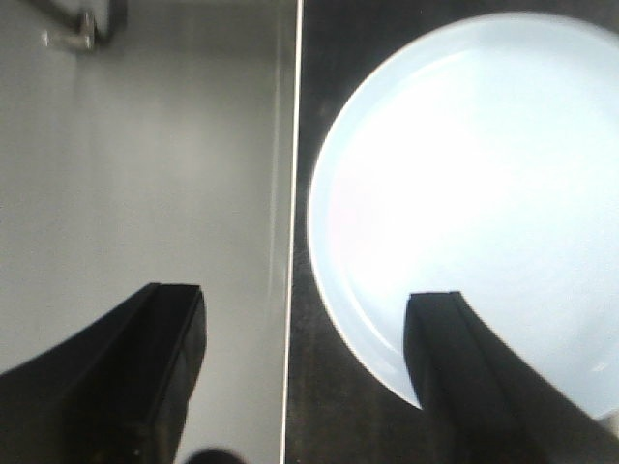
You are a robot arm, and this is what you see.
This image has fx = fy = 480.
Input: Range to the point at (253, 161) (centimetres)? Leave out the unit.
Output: 106.7
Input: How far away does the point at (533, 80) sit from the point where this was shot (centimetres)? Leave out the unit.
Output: 22.6
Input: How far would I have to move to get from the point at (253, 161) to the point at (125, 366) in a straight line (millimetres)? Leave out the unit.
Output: 992
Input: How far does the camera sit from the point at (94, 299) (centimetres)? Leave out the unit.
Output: 111.0
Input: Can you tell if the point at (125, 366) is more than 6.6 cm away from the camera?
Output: yes
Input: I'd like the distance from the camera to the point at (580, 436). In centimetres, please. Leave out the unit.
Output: 6.8
